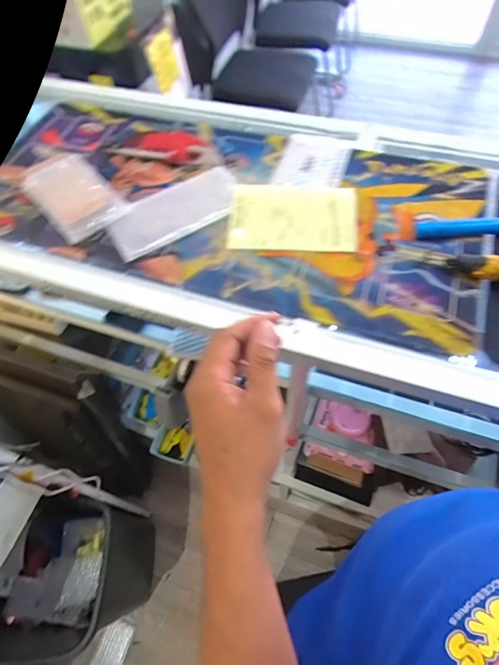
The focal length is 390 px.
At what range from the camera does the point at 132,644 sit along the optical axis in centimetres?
112.8

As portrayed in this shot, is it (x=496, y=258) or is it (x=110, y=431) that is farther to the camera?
(x=110, y=431)

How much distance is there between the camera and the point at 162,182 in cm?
53.2

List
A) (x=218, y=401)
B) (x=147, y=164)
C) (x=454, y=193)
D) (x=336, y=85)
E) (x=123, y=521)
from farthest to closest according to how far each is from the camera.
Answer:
(x=336, y=85)
(x=123, y=521)
(x=147, y=164)
(x=454, y=193)
(x=218, y=401)

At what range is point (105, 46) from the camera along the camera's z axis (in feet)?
2.53

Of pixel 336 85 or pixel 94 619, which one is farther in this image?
pixel 336 85

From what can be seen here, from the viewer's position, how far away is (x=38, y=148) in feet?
1.90

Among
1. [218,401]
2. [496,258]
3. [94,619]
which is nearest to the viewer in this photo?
[218,401]

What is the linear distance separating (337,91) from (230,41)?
0.80 metres

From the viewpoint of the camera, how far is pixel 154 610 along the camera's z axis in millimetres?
1177

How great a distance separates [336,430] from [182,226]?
76.8cm

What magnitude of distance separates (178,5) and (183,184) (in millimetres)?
1186

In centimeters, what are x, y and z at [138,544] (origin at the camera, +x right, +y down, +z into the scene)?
(-34.3, 65.4, 119.7)

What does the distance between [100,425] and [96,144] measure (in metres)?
0.64

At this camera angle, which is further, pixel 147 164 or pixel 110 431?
pixel 110 431

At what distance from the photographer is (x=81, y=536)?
1.02 meters

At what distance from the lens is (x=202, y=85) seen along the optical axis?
1.46m

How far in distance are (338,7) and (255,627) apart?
2022 millimetres

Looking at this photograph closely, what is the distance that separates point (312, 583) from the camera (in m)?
0.61

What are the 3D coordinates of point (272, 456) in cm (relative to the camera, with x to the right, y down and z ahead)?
(1.6, 8.7, 27.3)

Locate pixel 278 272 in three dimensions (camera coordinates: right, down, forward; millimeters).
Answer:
(34, -69, 445)

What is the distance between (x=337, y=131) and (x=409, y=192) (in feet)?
0.52

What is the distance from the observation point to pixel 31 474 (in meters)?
0.66
